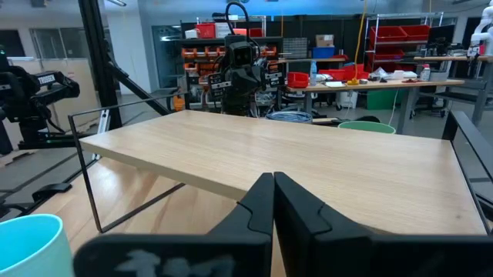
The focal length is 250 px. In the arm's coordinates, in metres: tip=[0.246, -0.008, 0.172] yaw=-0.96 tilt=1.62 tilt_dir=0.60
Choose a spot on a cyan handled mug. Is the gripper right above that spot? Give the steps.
Cyan handled mug: pixel (35, 262)
Going straight down, the gripper lands at: (272, 263)
Offset right in the picture ≈ -0.194 m
Offset up in the picture ≈ 0.069 m
Picture right, in the arm's axes = (cos(yaw), sin(yaw)) = (cos(-0.96), sin(-0.96)) = (0.574, -0.819)
Picture up, in the arm's axes = (-sin(yaw), cos(yaw)) = (0.819, 0.574)
Move = offset right * picture right + offset up * picture up = -0.194 * (0.574, -0.819) + 0.069 * (0.819, 0.574) = (-0.055, 0.198) m
New position = tip + move = (0.246, -0.008) + (-0.055, 0.198) = (0.191, 0.190) m
Distance to move = sqrt((-0.055)^2 + 0.198^2) = 0.205 m
Lined up (within 0.02 m)? 0.205 >= 0.02, so no
